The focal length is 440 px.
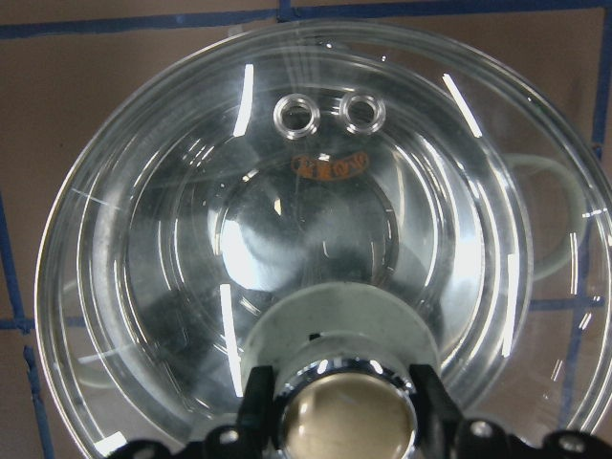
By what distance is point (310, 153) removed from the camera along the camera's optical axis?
9.87 inches

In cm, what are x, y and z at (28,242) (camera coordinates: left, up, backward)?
(23.6, -1.1, -37.4)

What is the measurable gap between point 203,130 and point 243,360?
10.2cm

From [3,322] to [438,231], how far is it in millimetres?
377

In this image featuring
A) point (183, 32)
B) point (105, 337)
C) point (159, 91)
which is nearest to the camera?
point (159, 91)

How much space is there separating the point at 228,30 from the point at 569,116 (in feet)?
0.88

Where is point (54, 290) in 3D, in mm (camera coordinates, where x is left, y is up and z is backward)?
(102, -24, -179)

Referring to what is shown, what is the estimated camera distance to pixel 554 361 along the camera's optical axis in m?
0.36

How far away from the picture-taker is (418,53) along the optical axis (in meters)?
0.17

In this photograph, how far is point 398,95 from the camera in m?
0.19

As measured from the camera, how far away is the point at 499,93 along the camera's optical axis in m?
0.17

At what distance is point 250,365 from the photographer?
0.15 meters

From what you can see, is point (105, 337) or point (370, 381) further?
point (105, 337)

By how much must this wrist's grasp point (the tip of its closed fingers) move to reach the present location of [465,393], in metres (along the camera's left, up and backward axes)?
(-0.071, -0.029, -0.075)

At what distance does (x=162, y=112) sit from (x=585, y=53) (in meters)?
0.32

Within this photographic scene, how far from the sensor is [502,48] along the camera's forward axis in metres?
0.33

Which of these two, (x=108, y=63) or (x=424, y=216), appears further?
(x=108, y=63)

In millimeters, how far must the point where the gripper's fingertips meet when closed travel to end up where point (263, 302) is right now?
129

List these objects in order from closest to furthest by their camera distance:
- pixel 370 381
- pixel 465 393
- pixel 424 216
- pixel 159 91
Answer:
1. pixel 370 381
2. pixel 159 91
3. pixel 465 393
4. pixel 424 216

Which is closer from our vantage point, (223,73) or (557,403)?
(223,73)

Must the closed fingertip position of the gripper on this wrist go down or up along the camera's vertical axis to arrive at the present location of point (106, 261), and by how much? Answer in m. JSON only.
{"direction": "up", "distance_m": 0.044}

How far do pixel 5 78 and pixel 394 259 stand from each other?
32.7 centimetres

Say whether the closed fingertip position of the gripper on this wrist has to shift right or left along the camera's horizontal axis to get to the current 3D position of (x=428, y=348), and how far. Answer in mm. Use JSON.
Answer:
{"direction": "right", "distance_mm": 30}

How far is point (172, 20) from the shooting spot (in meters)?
0.33

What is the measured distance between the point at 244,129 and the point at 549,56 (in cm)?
25.5

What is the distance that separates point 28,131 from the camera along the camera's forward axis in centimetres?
35.3

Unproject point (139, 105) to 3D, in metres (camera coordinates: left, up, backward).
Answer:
(0.064, 0.047, -0.169)
